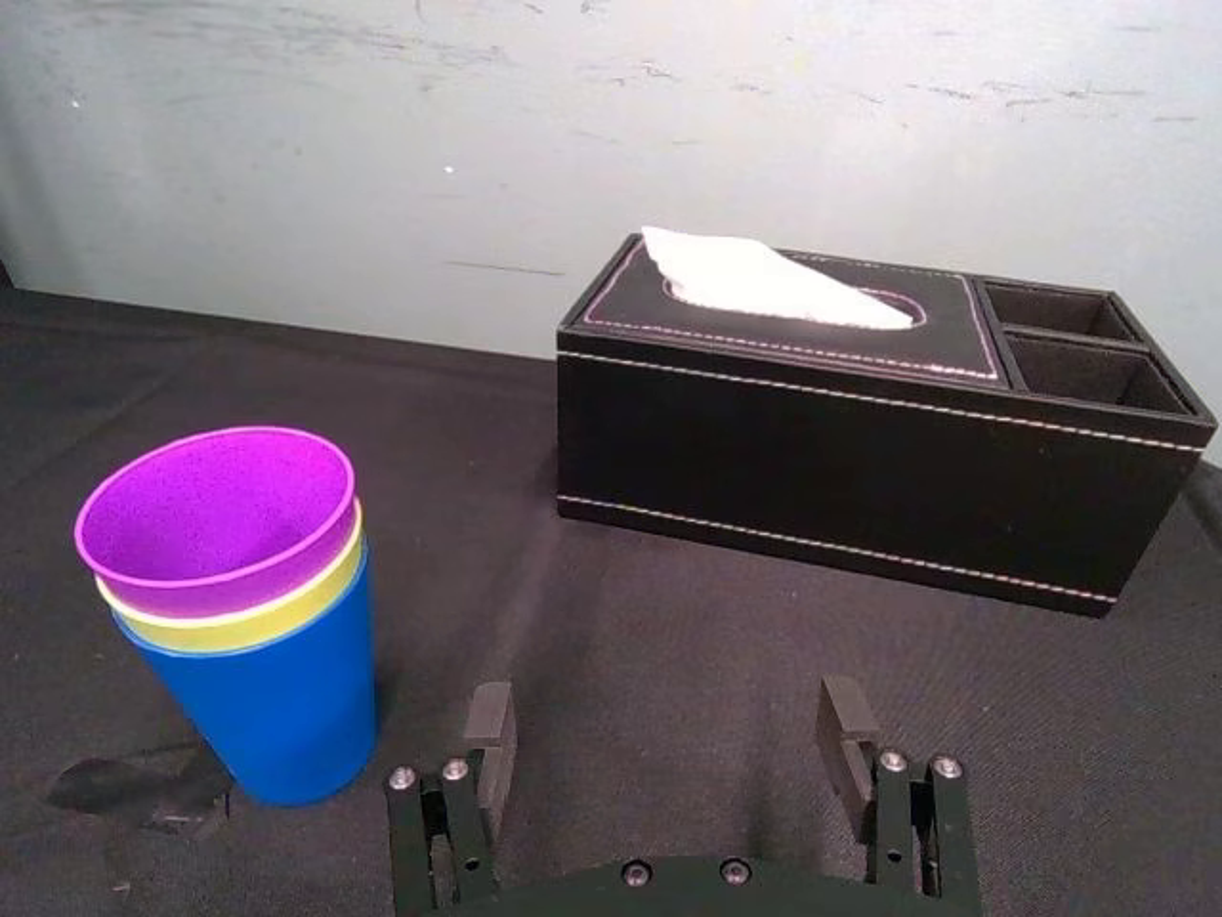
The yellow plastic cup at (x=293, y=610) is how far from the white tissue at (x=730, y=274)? 8.8 inches.
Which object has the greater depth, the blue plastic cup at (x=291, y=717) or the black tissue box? The black tissue box.
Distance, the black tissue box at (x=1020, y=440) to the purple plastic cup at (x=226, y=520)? 10.5 inches.
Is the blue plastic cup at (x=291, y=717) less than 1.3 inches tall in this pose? No.
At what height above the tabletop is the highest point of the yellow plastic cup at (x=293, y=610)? 3.6 inches.
